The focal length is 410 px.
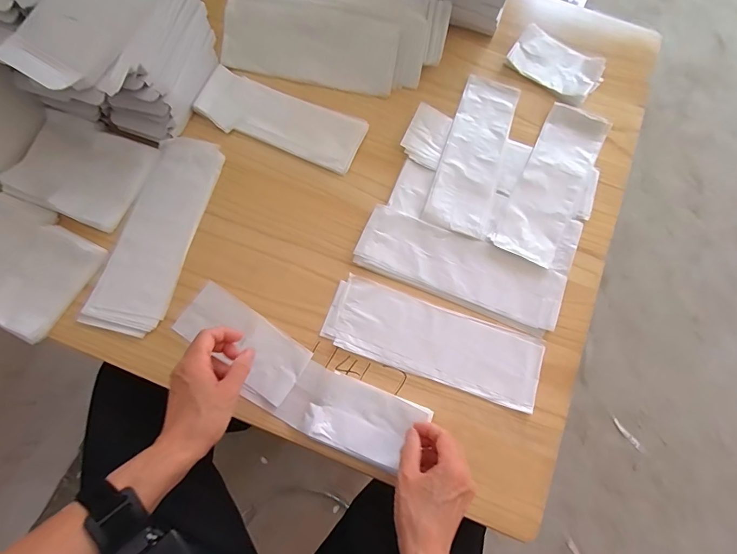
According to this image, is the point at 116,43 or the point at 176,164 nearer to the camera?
the point at 116,43

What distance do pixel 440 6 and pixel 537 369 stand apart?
49.9cm

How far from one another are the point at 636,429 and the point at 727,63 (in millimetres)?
1062

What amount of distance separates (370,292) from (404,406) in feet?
0.463

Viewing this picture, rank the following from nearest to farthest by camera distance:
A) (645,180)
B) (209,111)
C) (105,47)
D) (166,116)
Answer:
(105,47) < (166,116) < (209,111) < (645,180)

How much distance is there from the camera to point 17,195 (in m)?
0.493

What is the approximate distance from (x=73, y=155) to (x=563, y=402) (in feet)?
2.235

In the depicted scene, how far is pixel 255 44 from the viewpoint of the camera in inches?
22.81

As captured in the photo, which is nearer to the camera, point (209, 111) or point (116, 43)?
point (116, 43)

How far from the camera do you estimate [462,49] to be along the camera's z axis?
598 mm

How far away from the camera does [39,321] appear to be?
468mm

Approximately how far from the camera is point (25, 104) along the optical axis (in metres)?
0.493

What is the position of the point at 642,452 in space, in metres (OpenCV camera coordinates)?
(0.604, 0.385, 0.894)

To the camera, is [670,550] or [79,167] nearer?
[79,167]

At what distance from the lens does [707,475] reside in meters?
0.863

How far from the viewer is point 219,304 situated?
19.62 inches

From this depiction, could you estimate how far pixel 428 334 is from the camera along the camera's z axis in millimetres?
495

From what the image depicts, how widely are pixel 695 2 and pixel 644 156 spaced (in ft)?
1.728

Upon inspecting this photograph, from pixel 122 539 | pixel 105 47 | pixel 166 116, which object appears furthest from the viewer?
pixel 166 116

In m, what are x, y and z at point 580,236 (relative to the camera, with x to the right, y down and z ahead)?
(0.274, -0.053, 0.524)

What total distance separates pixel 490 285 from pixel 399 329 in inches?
5.08

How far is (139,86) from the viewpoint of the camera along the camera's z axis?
17.80 inches

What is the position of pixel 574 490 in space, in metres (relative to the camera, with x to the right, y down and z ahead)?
(0.443, 0.459, 0.874)
